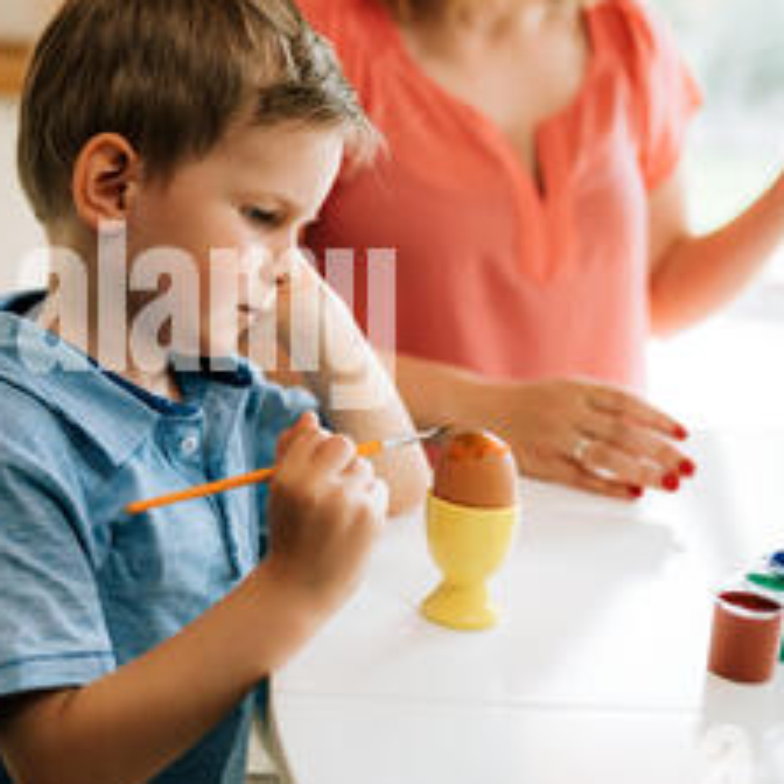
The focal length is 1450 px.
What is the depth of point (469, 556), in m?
0.82
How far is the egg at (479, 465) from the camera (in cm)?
81.4
